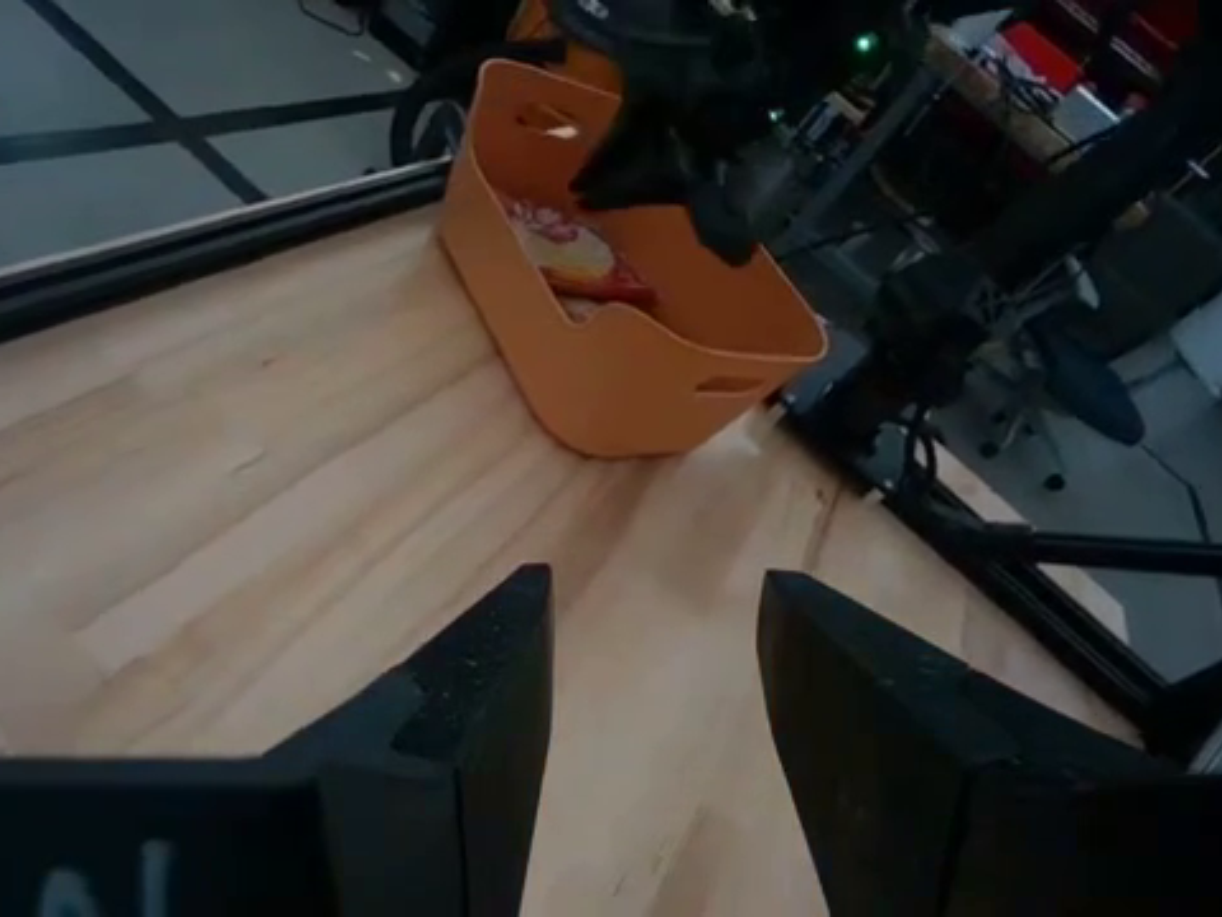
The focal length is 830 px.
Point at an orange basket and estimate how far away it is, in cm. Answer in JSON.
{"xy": [635, 380], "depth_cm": 47.1}
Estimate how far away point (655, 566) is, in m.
0.500
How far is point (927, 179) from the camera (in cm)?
271.7
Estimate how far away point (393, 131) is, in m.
2.358
